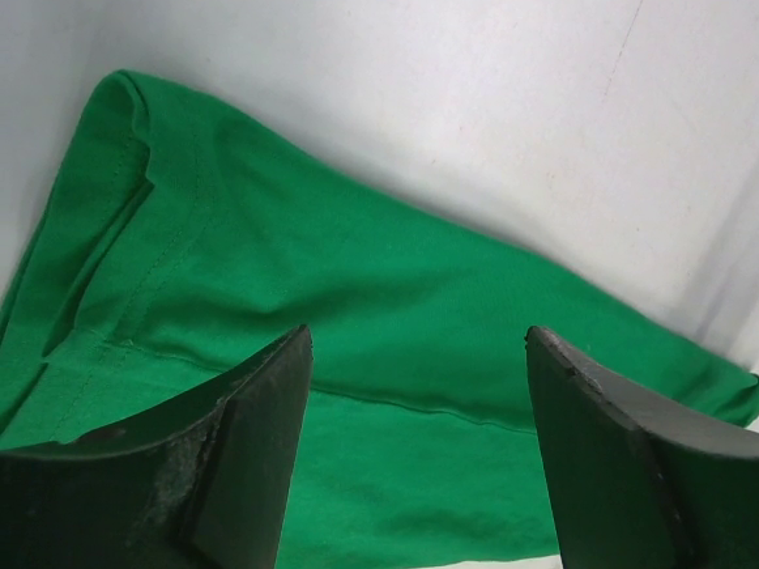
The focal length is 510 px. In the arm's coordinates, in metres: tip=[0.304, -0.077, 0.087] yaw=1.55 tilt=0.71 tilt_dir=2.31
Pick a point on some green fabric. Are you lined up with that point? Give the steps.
Green fabric: pixel (192, 237)
Going straight down, the gripper lands at: (319, 257)
Gap right in the image ≈ -0.046 m
Gap up in the image ≈ 0.020 m
Image right, in the arm's axes = (cos(yaw), sin(yaw)) = (cos(1.55), sin(1.55)) = (0.021, 1.000)
Image up, in the arm's axes = (-sin(yaw), cos(yaw)) = (-1.000, 0.021)
Move = gap right · image right + gap up · image up = -0.046 · (0.021, 1.000) + 0.020 · (-1.000, 0.021) = (-0.021, -0.046) m
Target = tip + move = (0.304, -0.077) + (-0.021, -0.046) = (0.283, -0.123) m
Length of the move = √((-0.021)² + (-0.046)²) = 0.051 m
Lined up (within 0.02 m)? 0.051 ≥ 0.02, so no
